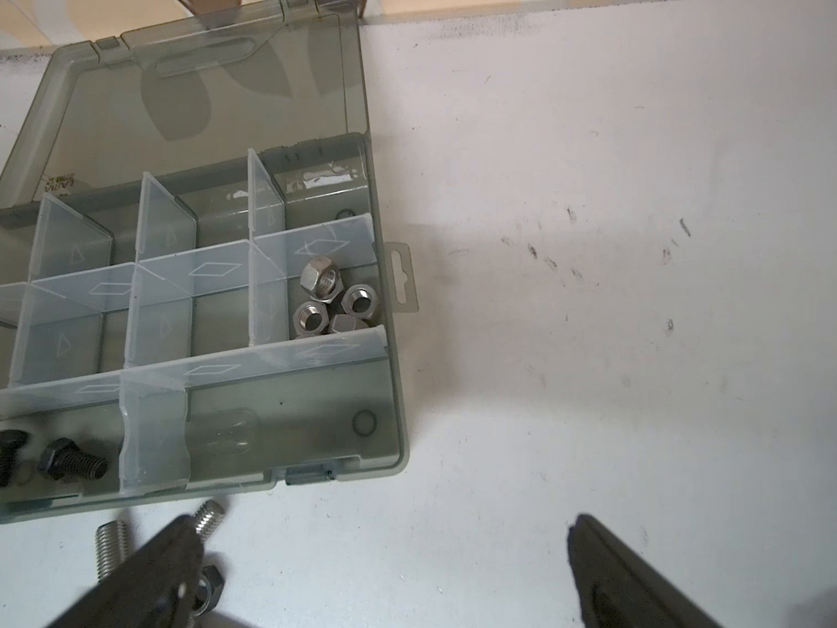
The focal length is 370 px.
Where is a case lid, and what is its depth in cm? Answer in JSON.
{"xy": [162, 98], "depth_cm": 36.3}
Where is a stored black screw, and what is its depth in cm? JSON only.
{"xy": [62, 459], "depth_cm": 24.4}
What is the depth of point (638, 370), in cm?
22.4
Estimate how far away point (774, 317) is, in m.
0.22
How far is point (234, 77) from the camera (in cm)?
35.4
